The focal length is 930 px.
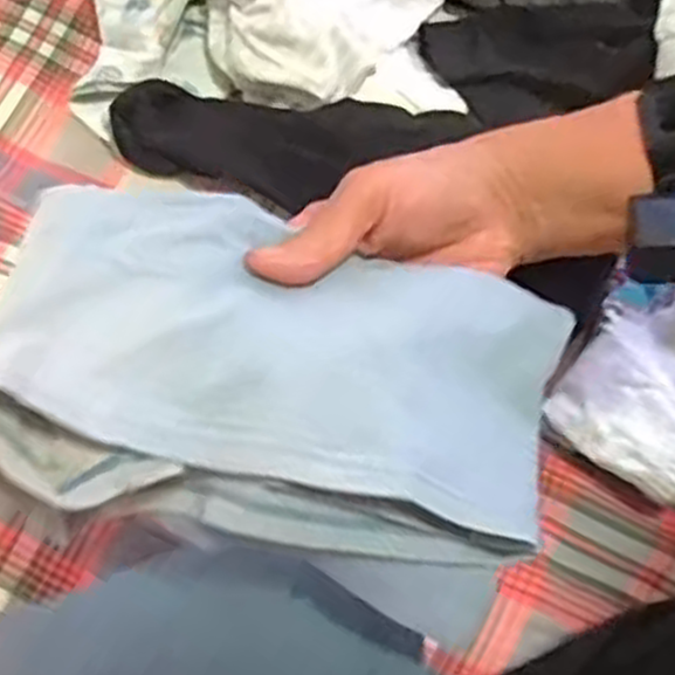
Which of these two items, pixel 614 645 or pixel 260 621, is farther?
pixel 614 645

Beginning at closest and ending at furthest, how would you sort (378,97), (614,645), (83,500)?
(83,500), (614,645), (378,97)

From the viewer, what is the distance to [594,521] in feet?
1.666

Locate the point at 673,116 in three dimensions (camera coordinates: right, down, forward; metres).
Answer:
(0.129, -0.086, 0.372)

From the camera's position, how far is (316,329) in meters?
0.347

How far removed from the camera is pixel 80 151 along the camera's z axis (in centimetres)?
57.2

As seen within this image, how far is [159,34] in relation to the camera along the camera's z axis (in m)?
0.570

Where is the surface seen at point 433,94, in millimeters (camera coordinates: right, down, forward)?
(57, -146, 566)

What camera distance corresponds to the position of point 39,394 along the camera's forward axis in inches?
11.84

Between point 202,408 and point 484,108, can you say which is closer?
point 202,408

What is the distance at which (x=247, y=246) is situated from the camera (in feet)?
1.192

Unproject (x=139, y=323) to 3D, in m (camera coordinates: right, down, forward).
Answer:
(-0.071, -0.005, 0.332)

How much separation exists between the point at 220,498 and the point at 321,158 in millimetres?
255

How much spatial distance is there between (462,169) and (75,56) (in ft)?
1.073

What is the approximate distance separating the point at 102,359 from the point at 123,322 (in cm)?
1.7

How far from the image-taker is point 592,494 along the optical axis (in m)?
0.512

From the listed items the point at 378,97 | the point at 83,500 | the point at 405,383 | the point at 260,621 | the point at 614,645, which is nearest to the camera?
the point at 83,500

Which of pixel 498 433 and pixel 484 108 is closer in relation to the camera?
pixel 498 433

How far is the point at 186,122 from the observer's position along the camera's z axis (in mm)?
544

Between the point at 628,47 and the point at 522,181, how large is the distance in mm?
229

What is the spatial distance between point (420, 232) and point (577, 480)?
0.203 meters

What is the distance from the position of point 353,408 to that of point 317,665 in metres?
0.123

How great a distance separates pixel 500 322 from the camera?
38.0 centimetres
